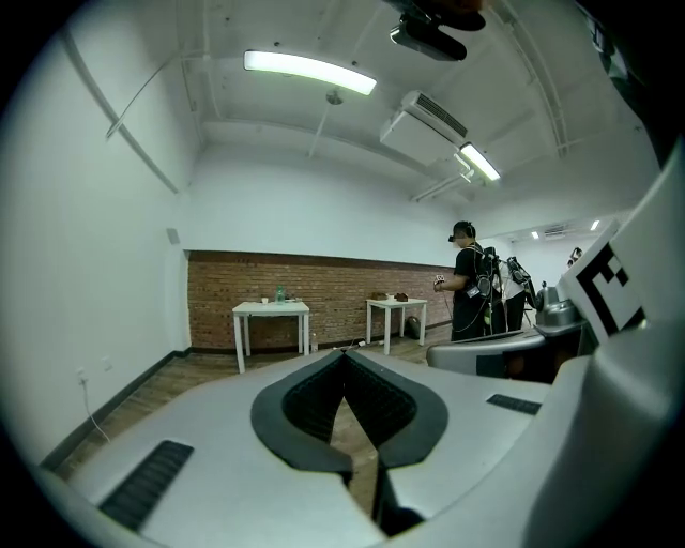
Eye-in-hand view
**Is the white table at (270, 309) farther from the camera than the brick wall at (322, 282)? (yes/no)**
No

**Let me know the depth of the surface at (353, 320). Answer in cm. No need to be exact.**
Depth: 257 cm.

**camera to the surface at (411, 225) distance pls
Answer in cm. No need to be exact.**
I'd say 300 cm.

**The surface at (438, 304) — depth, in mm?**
Close to 3402 mm.

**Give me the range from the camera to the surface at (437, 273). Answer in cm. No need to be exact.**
I'd say 342 cm.

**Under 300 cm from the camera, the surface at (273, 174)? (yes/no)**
Yes

